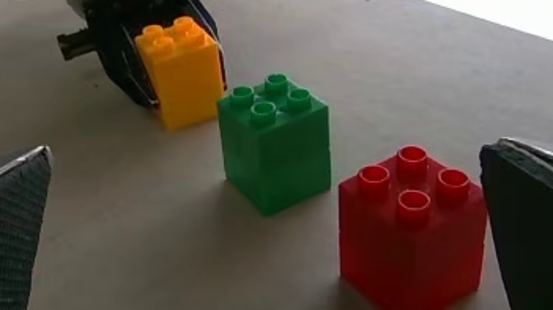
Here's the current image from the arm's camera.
[request] In the real world, how wide is the green cube at (274, 126), in cm?
[reply] 4.2 cm
[request] Tell me the distance from the viewpoint to the green cube at (274, 126). (Unit: cm)
[reply] 22.5 cm
[request] Along the viewing direction, how far away is the red cube at (410, 211), in cm?
[reply] 16.9 cm
